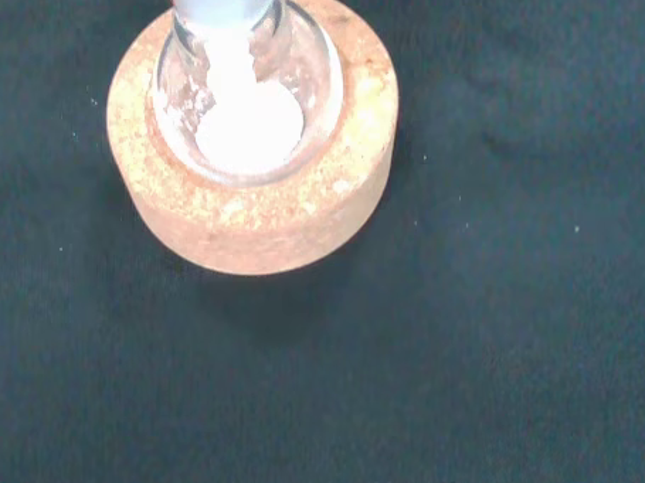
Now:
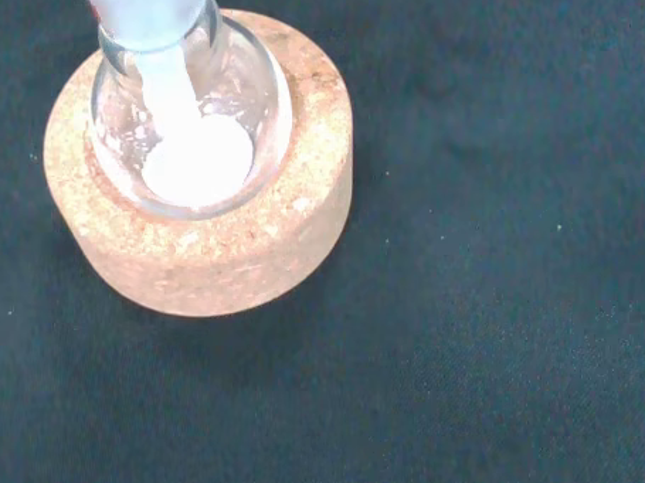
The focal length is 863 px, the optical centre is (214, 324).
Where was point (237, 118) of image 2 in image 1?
[291, 92]
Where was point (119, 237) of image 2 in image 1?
[170, 197]
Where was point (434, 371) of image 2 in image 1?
[442, 349]
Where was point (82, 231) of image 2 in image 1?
[136, 188]
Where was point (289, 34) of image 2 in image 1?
[349, 18]
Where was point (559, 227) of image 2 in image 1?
[577, 229]
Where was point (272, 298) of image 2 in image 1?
[303, 264]
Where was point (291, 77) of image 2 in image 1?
[345, 61]
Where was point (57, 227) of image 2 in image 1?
[111, 172]
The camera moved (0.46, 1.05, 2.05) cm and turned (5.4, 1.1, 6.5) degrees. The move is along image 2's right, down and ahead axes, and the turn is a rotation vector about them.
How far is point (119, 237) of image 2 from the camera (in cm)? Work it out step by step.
Match in image 1: (170, 197)
Lens distortion: small
With the camera's turn undone = (170, 197) rotated by (-5.4, -1.1, -6.5) degrees = (144, 286)
Parallax in y = 286 − 237 = 49 px
Pixels from centre = 286 − 324 = -38 px
Depth = (focal length × move down − pixels from centre × move ahead) / parallax = (863 × 1.05 − (-38) × 2.05) / 49 = (906.15 − (-77.9)) / 49 = 984.05 / 49 = 20.1 cm
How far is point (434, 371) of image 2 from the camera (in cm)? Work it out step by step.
Match in image 1: (442, 349)
Lens distortion: small
With the camera's turn undone = (442, 349) rotated by (-5.4, -1.1, -6.5) degrees = (432, 405)
Parallax in y = 405 − 371 = 34 px
Pixels from centre = 405 − 324 = 81 px
Depth = (focal length × move down − pixels from centre × move ahead) / parallax = (863 × 1.05 − 81 × 2.05) / 34 = (906.15 − 166.05) / 34 = 740.1 / 34 = 21.8 cm
